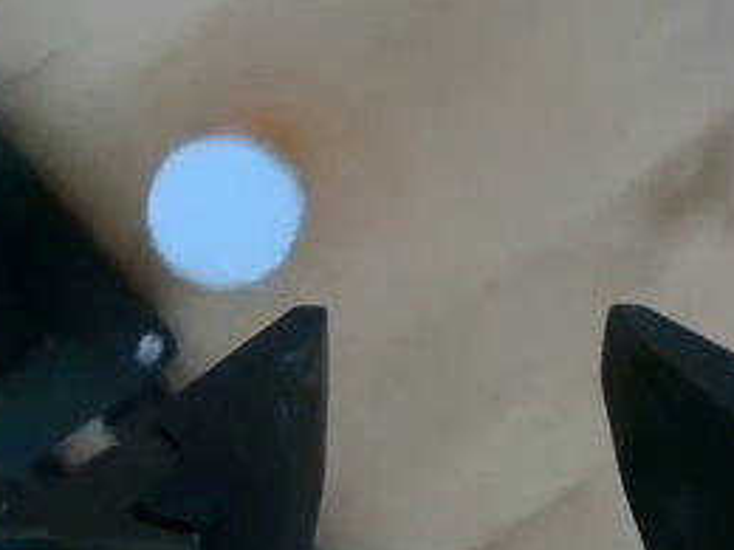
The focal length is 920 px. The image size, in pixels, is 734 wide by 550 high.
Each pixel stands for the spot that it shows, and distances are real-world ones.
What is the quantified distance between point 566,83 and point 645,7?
3.7cm

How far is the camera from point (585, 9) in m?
0.31

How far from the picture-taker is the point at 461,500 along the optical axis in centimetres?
36.9

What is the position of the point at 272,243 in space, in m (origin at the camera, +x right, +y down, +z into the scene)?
(-0.027, -0.009, 0.260)

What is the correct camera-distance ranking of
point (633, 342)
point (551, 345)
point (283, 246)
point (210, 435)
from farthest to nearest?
point (551, 345) > point (283, 246) > point (633, 342) > point (210, 435)

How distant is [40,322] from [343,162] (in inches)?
4.49

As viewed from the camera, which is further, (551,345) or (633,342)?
(551,345)

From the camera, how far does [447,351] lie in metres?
0.35

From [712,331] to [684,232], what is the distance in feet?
0.14

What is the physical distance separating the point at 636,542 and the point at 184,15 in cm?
27.1

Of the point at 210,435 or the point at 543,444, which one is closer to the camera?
the point at 210,435

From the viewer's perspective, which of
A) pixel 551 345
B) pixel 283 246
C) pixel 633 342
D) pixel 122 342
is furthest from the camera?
pixel 551 345

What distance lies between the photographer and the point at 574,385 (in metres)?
0.35

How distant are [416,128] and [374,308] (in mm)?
69

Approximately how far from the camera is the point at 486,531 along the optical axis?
1.227 feet

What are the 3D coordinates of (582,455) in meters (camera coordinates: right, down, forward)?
(0.085, 0.070, 0.365)

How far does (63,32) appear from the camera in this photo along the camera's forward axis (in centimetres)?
29.8

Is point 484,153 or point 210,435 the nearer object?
point 210,435

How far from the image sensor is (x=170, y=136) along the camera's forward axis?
1.023ft

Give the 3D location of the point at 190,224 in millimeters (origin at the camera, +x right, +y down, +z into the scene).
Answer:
(-49, -15, 256)

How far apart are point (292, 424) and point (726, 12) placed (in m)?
0.28

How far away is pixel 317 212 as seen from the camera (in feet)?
1.06

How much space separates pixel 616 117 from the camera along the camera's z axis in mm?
320
